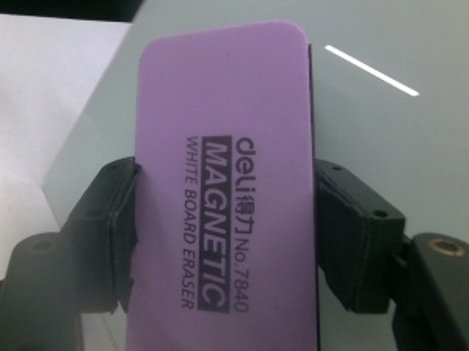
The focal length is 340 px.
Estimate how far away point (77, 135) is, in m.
0.200
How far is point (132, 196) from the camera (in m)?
0.082
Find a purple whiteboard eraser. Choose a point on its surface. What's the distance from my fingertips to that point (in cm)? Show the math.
Where the fingertips would meet: pixel (216, 182), depth ≈ 11.2 cm
Purple whiteboard eraser: pixel (223, 298), depth ≈ 7.5 cm
Forward = object depth - fingertip depth = 7.5 - 11.2 = -3.7 cm
Right of the fingertips ≈ -0.1 cm
Down from the fingertips ≈ 2.4 cm
Distance = sqrt(forward^2 + right^2 + down^2) = sqrt((-3.7)^2 + (-0.1)^2 + 2.4^2) = 4.4 cm
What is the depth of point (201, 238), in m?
0.079
